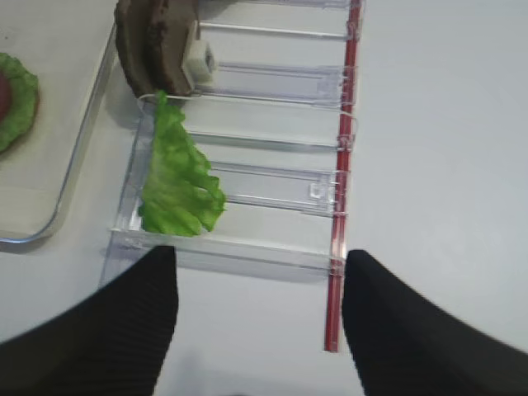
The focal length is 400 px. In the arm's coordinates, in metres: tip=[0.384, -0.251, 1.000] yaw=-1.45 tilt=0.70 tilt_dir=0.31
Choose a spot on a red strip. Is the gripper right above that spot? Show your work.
Red strip: at (345, 125)
Spot straight below the gripper: (303, 295)
Offset right in the image ≈ 0.040 m
Offset up in the image ≈ 0.144 m
Image right, in the arm's axes = (cos(yaw), sin(yaw)) = (cos(-1.45), sin(-1.45)) = (0.121, -0.993)
Image up, in the arm's axes = (-sin(yaw), cos(yaw)) = (0.993, 0.121)
Move = offset right × image right + offset up × image up = 0.040 × (0.121, -0.993) + 0.144 × (0.993, 0.121) = (0.148, -0.022) m
Target = tip + move = (0.384, -0.251) + (0.148, -0.022) = (0.532, -0.273) m
Length of the move = √(0.148² + (-0.022)²) = 0.150 m
Lined up (within 0.02 m)? 0.150 ≥ 0.02, so no
